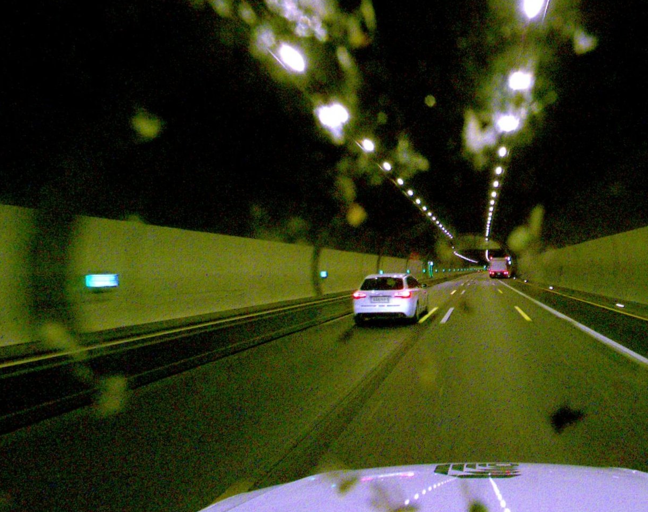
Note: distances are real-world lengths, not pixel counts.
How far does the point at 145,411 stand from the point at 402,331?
7.46m

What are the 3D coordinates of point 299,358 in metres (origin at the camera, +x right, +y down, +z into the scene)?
(-0.33, 1.78, 9.60)

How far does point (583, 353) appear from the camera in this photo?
837 cm

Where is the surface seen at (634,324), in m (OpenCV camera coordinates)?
(7.93, 1.76, 11.77)

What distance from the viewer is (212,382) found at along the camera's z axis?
7.91 m

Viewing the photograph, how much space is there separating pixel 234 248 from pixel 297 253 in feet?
24.4

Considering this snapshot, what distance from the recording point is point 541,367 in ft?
24.0

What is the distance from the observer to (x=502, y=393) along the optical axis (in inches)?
233

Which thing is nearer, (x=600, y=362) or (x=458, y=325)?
(x=600, y=362)

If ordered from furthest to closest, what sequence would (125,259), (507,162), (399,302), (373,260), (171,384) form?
(373,260) → (507,162) → (125,259) → (399,302) → (171,384)

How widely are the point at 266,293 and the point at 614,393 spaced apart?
2148 cm

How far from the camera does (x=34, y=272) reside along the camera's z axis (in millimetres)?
14123

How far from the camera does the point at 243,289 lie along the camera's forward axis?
24.0m

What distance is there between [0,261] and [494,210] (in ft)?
141

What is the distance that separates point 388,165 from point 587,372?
23.5 metres

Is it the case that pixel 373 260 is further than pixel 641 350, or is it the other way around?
pixel 373 260

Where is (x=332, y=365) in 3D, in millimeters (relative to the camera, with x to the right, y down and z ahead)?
(203, 1738, 8586)

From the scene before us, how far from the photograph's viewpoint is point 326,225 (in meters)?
32.8

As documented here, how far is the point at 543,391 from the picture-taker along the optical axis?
583cm

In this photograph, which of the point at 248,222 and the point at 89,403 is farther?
the point at 248,222

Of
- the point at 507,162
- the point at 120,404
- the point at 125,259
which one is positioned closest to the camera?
the point at 120,404

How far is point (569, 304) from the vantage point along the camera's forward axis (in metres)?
19.6

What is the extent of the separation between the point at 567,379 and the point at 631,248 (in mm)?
16617
